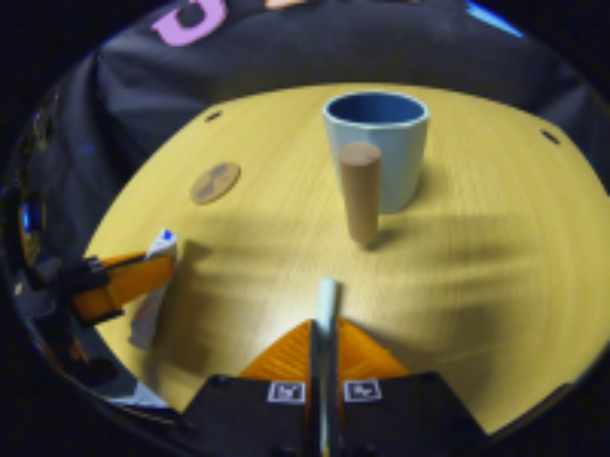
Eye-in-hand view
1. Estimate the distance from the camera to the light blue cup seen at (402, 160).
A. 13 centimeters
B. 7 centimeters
A. 13 centimeters
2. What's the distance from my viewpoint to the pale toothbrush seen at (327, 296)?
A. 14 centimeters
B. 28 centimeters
A. 14 centimeters
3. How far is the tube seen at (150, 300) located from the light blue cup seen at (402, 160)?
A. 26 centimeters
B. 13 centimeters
A. 26 centimeters
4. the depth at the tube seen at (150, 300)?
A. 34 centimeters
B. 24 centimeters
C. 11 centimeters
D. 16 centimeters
D. 16 centimeters
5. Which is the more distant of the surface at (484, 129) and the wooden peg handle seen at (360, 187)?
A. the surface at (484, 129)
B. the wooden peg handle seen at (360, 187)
A. the surface at (484, 129)
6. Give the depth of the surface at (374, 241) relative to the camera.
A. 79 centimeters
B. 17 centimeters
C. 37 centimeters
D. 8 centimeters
B. 17 centimeters
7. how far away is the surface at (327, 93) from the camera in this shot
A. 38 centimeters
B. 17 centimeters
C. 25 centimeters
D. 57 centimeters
A. 38 centimeters
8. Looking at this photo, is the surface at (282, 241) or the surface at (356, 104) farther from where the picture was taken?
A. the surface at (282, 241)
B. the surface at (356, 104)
A. the surface at (282, 241)
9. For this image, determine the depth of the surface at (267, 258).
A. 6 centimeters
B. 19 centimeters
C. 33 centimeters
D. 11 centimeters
B. 19 centimeters
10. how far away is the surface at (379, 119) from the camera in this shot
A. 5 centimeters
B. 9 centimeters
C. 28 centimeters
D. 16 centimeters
D. 16 centimeters
